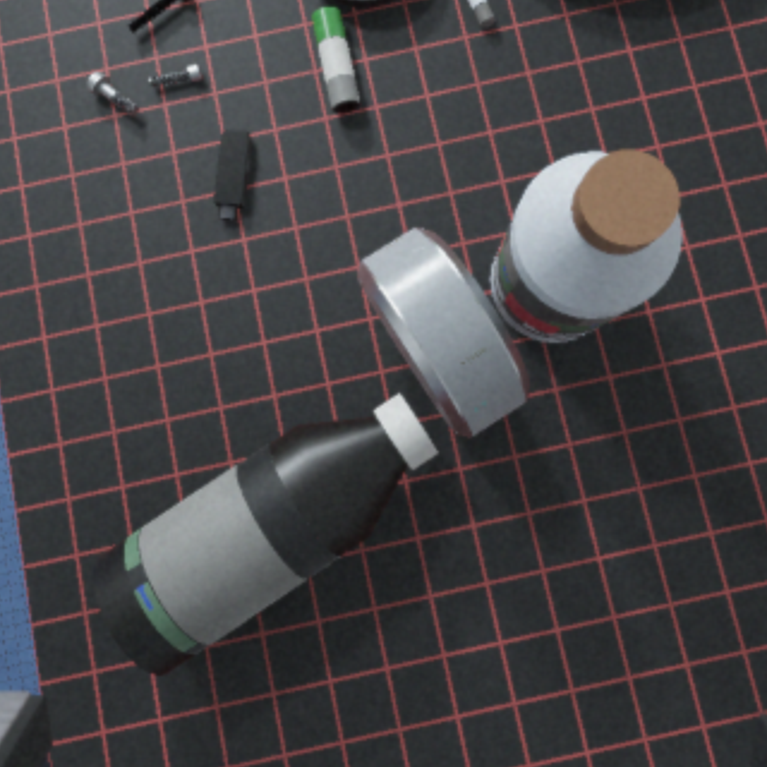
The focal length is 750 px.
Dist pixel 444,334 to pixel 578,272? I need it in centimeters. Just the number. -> 5.2
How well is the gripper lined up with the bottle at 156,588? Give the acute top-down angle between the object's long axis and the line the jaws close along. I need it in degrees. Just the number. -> 35
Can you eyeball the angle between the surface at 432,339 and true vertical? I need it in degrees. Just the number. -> 84
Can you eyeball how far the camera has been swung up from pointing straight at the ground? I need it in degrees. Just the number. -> 4
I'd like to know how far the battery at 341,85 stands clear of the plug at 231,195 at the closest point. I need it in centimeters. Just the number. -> 4.2
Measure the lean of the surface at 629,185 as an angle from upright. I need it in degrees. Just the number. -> 90
